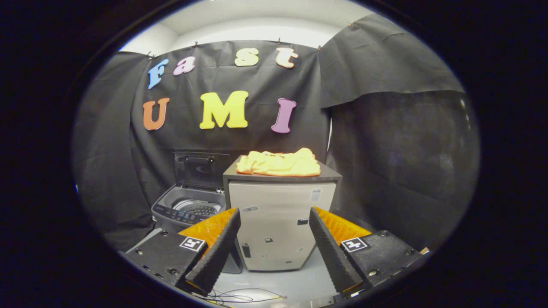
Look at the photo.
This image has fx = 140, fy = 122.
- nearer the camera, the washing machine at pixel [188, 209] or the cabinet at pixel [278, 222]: The cabinet
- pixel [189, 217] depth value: 0.420 m
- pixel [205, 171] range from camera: 0.657 m
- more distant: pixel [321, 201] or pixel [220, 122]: Pixel [220, 122]
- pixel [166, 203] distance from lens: 0.491 m
